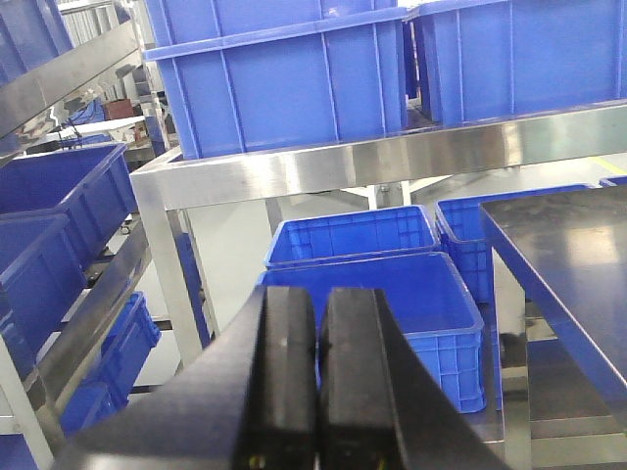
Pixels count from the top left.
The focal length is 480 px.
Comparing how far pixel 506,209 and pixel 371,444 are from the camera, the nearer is pixel 371,444.
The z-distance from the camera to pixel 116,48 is 1129 mm.
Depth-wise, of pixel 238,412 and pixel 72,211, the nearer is pixel 238,412.
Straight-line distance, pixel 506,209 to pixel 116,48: 949 mm.
